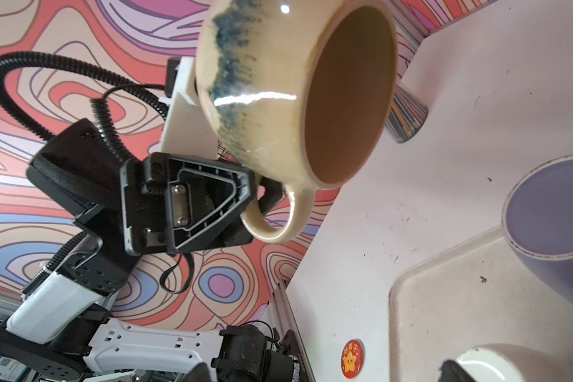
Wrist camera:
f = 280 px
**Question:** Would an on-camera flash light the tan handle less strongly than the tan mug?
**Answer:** yes

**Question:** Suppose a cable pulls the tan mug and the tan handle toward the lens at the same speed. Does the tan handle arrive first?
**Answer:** no

